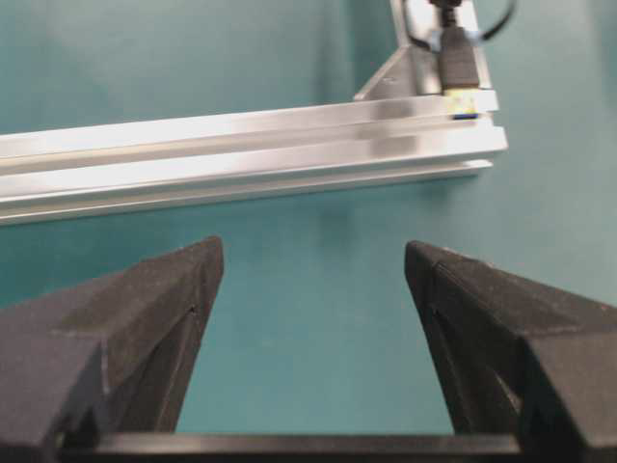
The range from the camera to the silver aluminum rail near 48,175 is 25.2 centimeters.
